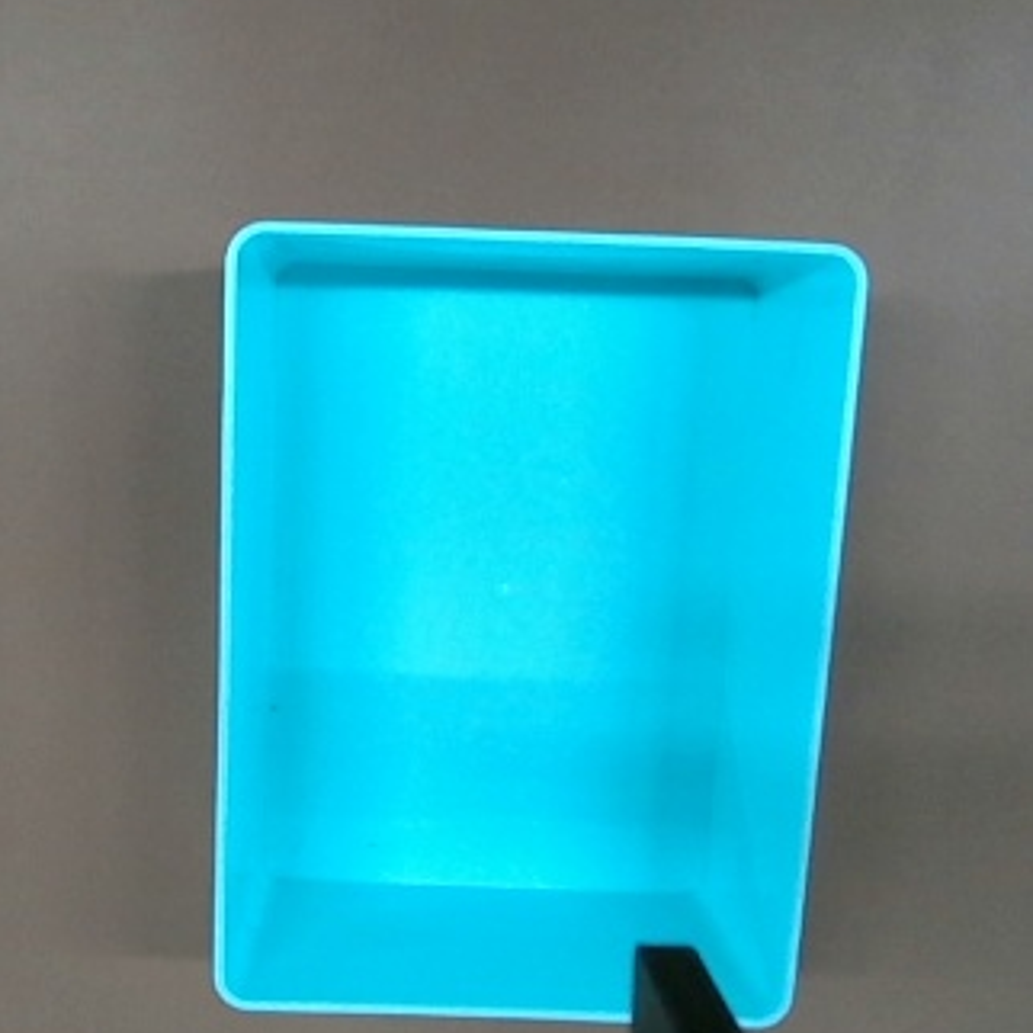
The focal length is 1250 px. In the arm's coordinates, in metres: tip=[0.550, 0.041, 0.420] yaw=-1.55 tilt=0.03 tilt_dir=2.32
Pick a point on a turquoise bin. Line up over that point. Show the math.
Turquoise bin: at (534, 463)
Spot straight below the gripper: (351, 524)
Gap right in the picture ≈ 0.084 m
Gap up in the picture ≈ 0.026 m
Picture right, in the arm's axes = (cos(yaw), sin(yaw)) = (cos(-1.55), sin(-1.55)) = (0.021, -1.000)
Picture up, in the arm's axes = (-sin(yaw), cos(yaw)) = (1.000, 0.021)
Move = gap right × picture right + gap up × picture up = 0.084 × (0.021, -1.000) + 0.026 × (1.000, 0.021) = (0.028, -0.083) m
New position = tip + move = (0.550, 0.041) + (0.028, -0.083) = (0.578, -0.042) m
Length of the move = √(0.028² + (-0.083)²) = 0.088 m
Lined up before moving (within 0.02 m)? 0.088 ≥ 0.02, so no
